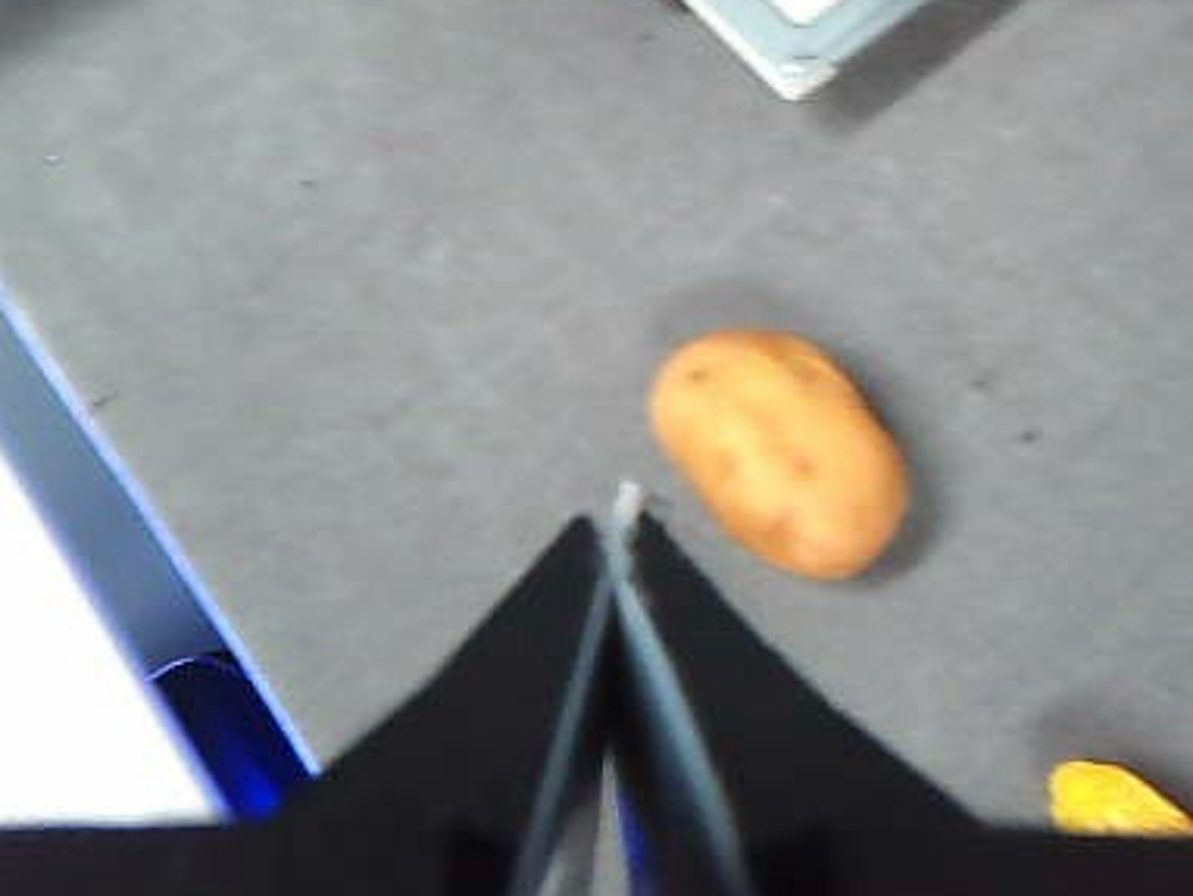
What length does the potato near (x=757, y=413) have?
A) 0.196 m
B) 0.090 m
B

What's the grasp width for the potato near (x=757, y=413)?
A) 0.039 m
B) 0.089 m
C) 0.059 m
C

